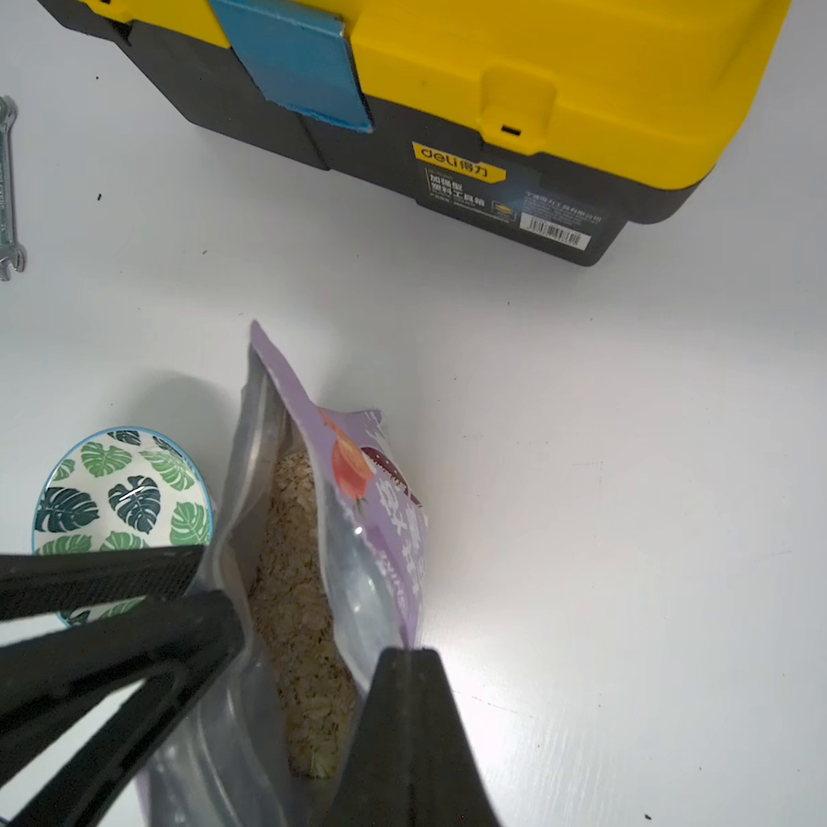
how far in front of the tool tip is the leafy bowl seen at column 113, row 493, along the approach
about 20.3 cm
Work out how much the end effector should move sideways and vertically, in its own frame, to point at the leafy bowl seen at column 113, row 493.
left 20.9 cm / down 10.9 cm
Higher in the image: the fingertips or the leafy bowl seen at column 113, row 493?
the leafy bowl seen at column 113, row 493
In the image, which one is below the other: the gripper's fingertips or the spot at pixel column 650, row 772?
the spot at pixel column 650, row 772
